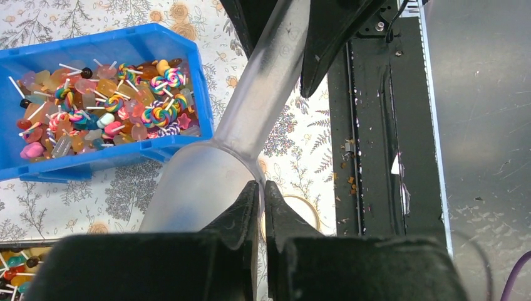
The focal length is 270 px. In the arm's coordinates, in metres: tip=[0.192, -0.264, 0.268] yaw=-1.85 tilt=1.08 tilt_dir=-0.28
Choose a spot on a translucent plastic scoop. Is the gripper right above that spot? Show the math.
Translucent plastic scoop: at (211, 168)
Going straight down, the gripper lands at: (264, 201)
Error right in the image ≈ -0.025 m
Error up in the image ≈ 0.007 m
Image right, in the arm's axes = (cos(yaw), sin(yaw)) = (cos(-1.85), sin(-1.85)) = (-0.276, -0.961)
Image up, in the arm's axes = (-sin(yaw), cos(yaw)) = (0.961, -0.276)
Move = error right * image right + error up * image up = -0.025 * (-0.276, -0.961) + 0.007 * (0.961, -0.276) = (0.014, 0.022) m
Goal = tip + move = (0.192, -0.264) + (0.014, 0.022) = (0.206, -0.242) m
Distance to move = sqrt(0.014^2 + 0.022^2) = 0.026 m
Lined up (within 0.02 m)? 0.026 >= 0.02, so no
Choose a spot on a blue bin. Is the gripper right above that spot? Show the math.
Blue bin: at (133, 45)
Going straight down, the gripper lands at: (264, 201)
Error right in the image ≈ -0.166 m
Error up in the image ≈ 0.190 m
Image right, in the arm's axes = (cos(yaw), sin(yaw)) = (cos(-1.85), sin(-1.85)) = (-0.276, -0.961)
Image up, in the arm's axes = (-sin(yaw), cos(yaw)) = (0.961, -0.276)
Move = error right * image right + error up * image up = -0.166 * (-0.276, -0.961) + 0.190 * (0.961, -0.276) = (0.228, 0.107) m
Goal = tip + move = (0.192, -0.264) + (0.228, 0.107) = (0.420, -0.157) m
Distance to move = sqrt(0.228^2 + 0.107^2) = 0.252 m
Lined up (within 0.02 m)? 0.252 >= 0.02, so no
